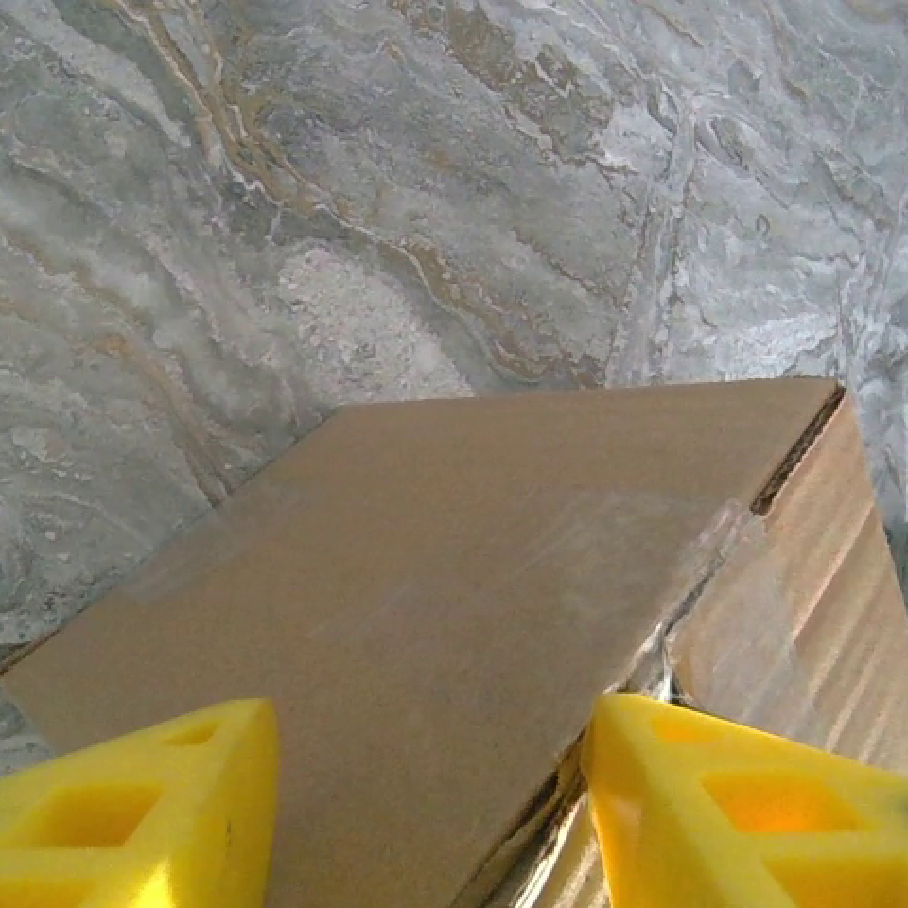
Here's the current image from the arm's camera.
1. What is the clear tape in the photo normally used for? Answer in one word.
Sealing
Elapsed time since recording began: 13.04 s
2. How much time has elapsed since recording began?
13.04 s have elapsed since recording began.
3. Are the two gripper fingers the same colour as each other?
Yes, the two gripper fingers match in colour.
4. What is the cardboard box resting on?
A grey marbled surface
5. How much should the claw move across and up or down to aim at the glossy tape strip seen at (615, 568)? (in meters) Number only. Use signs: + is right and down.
0.029, -0.006
